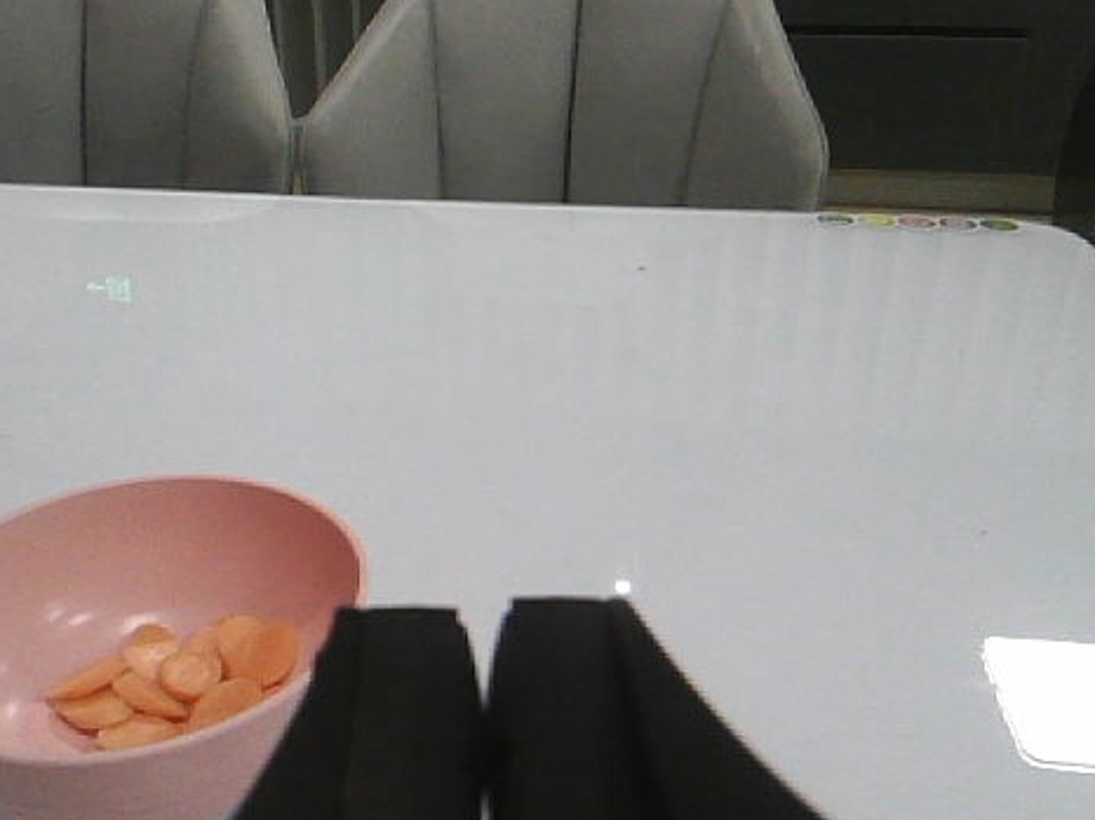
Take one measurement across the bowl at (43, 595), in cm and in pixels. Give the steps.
True span ≈ 12.3 cm
Opposite edges: (3, 815), (203, 478)
Apparent span = √((203 - 3)² + (815 - 478)²) = 392 px
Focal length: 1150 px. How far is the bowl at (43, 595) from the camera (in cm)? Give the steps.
Distance from the camera = focal length × true span / apparent span = 1150 × 12.3 / 392 = 36.1 cm
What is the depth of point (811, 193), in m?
1.00
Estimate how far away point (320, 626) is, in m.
0.37
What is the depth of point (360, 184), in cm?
110.8
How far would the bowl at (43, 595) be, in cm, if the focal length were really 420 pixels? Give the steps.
Distance from the camera = focal length × true span / apparent span = 420 × 12.3 / 392 = 13.2 cm
